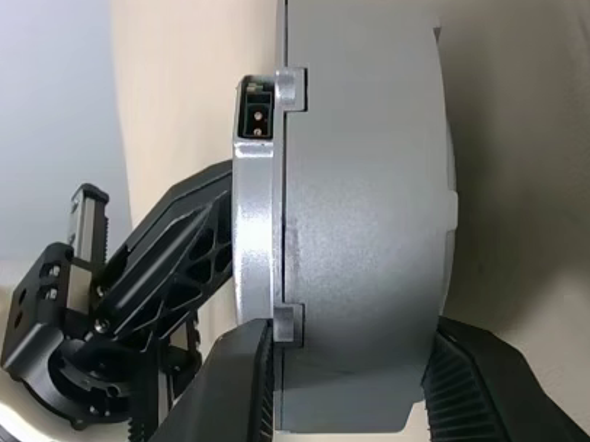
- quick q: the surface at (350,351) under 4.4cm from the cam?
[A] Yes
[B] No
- B
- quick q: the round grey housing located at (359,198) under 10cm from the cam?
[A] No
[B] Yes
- B
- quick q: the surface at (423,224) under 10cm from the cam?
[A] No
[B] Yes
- B
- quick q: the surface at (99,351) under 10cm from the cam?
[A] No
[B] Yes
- A
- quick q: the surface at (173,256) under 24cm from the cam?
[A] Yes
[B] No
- A
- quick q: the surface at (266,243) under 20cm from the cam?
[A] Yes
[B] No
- A
